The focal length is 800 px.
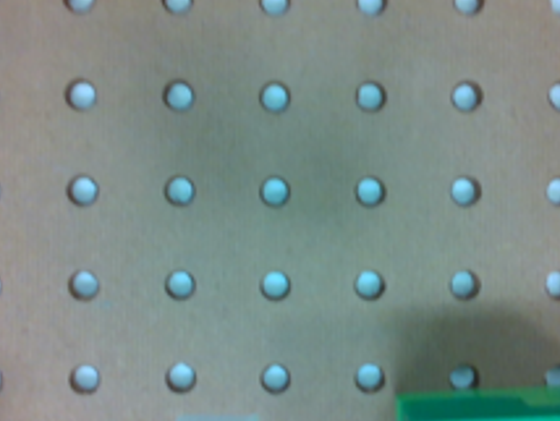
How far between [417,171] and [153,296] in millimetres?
75

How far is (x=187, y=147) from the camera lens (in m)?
0.204

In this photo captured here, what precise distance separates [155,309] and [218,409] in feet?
0.100

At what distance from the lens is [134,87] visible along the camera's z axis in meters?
0.204

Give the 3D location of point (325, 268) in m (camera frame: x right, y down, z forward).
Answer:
(0.012, 0.015, 0.204)

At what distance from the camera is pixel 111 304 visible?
205mm

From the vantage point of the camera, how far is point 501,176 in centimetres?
20.4

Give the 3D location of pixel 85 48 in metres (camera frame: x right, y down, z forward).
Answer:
(-0.049, -0.041, 0.205)

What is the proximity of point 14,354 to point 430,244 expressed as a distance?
0.359ft

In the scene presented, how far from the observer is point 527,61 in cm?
20.3

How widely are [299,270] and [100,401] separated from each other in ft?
0.199

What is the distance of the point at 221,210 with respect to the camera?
0.670 feet

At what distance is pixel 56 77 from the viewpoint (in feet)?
0.672

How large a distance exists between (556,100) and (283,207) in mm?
74

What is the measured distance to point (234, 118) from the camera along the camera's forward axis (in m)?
0.204

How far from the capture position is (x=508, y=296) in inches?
1.96

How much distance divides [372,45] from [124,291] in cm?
8.9

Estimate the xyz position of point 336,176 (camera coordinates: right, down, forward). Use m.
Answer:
(0.014, -0.009, 0.204)
